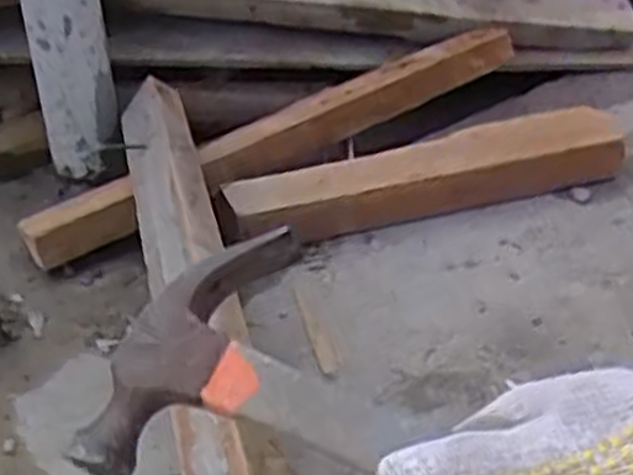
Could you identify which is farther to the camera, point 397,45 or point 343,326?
point 397,45

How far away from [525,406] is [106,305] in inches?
20.82

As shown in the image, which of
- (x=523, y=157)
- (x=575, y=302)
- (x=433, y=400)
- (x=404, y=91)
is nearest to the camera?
(x=433, y=400)

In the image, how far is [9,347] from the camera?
75.0 cm

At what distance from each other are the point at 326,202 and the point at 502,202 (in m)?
0.173

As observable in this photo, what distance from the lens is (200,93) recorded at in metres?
1.022

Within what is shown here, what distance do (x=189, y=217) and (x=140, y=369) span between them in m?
0.336

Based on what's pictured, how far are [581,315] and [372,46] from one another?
39.5 cm

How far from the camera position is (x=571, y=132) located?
2.995ft

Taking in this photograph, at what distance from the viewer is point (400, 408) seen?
2.306 feet

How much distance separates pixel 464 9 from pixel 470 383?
478mm

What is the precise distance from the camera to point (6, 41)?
37.48 inches

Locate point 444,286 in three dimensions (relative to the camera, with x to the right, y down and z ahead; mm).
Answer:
(107, 42, 802)

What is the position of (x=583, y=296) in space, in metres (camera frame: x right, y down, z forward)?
(0.217, 0.049, 0.794)

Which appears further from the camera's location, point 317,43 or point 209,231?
point 317,43

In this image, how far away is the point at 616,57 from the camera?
1.090m

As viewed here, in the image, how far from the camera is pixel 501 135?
904 millimetres

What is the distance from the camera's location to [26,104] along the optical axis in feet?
3.481

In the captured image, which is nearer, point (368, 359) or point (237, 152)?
point (368, 359)

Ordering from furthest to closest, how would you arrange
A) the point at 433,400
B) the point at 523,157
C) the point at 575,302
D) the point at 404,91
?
the point at 404,91 → the point at 523,157 → the point at 575,302 → the point at 433,400

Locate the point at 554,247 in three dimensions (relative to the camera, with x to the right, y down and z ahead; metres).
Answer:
(0.207, 0.009, 0.847)

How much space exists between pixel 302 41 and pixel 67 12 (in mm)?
261

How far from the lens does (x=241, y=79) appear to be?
103.0 cm
